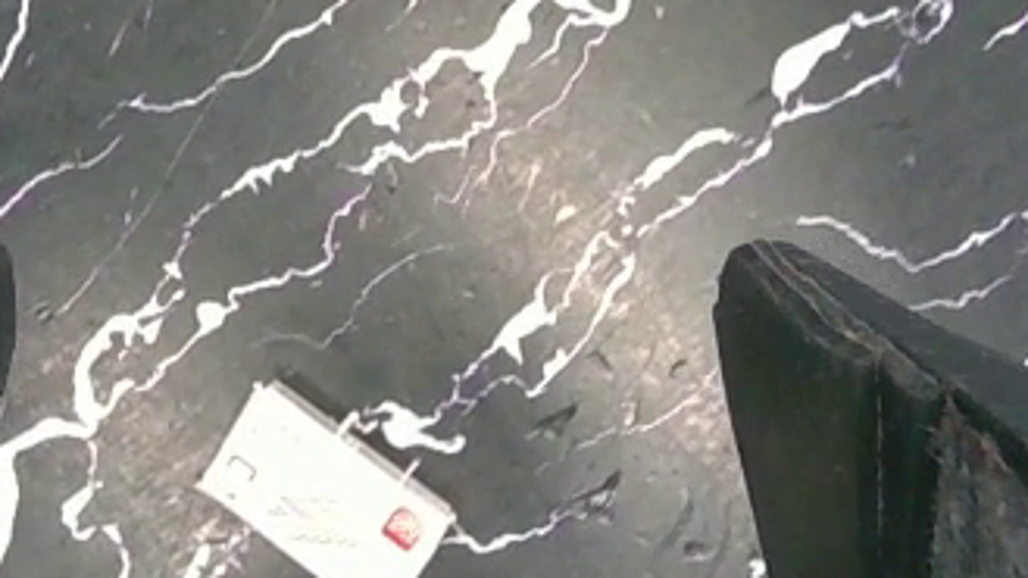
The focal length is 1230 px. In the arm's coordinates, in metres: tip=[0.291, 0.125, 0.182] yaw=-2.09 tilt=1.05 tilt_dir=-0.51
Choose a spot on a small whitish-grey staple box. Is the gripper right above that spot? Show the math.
Small whitish-grey staple box: at (364, 526)
Where the gripper would land: (397, 300)
Offset right in the image ≈ -0.008 m
Offset up in the image ≈ -0.053 m
Image right, in the arm's axes = (cos(yaw), sin(yaw)) = (cos(-2.09), sin(-2.09)) = (-0.496, -0.868)
Image up, in the arm's axes = (-sin(yaw), cos(yaw)) = (0.868, -0.496)
Move = offset right × image right + offset up × image up = -0.008 × (-0.496, -0.868) + (-0.053) × (0.868, -0.496) = (-0.042, 0.033) m
Goal = tip + move = (0.291, 0.125) + (-0.042, 0.033) = (0.249, 0.158) m
Distance to move = √((-0.042)² + 0.033²) = 0.053 m
Lined up (within 0.02 m)? 0.053 ≥ 0.02, so no
